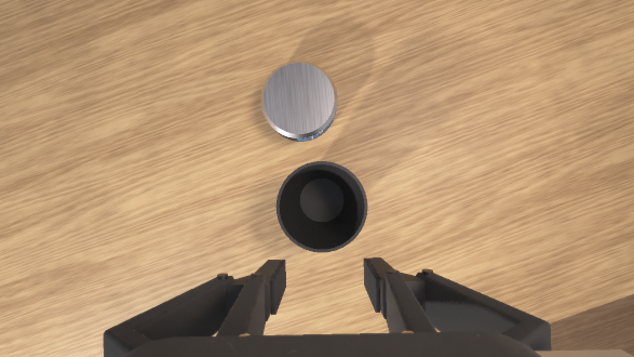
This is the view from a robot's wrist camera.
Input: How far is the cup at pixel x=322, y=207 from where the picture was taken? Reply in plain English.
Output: The distance between the lens and the cup at pixel x=322, y=207 is 33.1 centimeters.
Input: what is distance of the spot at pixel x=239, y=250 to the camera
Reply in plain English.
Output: Relative to the camera, the spot at pixel x=239, y=250 sits at a depth of 33.7 centimeters.
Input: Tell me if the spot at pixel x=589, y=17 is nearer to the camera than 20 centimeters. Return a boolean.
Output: false
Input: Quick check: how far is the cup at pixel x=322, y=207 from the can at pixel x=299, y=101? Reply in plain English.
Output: The estimated distance from the can at pixel x=299, y=101 to the cup at pixel x=322, y=207 is 12.5 centimeters.
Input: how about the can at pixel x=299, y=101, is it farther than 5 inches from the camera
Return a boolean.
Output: true
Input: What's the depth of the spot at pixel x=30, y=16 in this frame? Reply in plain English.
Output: The spot at pixel x=30, y=16 is at a depth of 34.2 centimeters.
